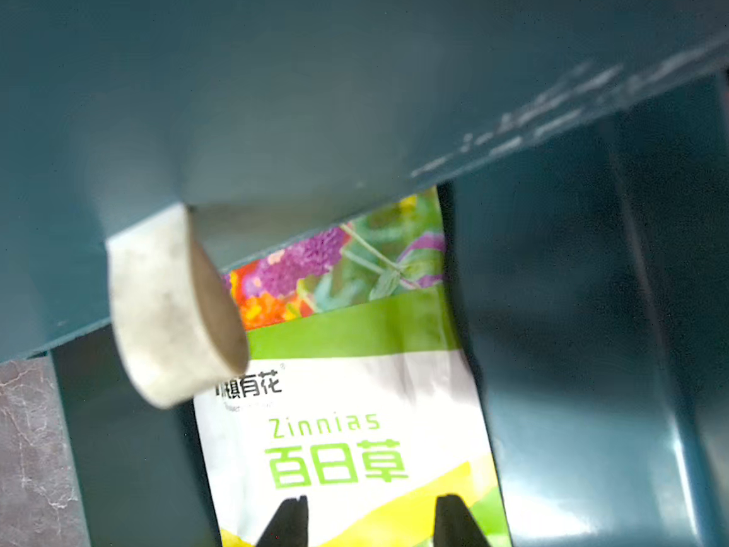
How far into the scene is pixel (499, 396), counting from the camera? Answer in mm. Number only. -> 149
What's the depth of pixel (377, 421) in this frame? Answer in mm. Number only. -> 155
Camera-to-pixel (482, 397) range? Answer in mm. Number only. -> 151
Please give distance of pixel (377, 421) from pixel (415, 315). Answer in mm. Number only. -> 39
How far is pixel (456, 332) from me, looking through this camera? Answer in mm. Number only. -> 152
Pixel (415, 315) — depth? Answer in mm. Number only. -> 151
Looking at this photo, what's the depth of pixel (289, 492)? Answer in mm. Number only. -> 166
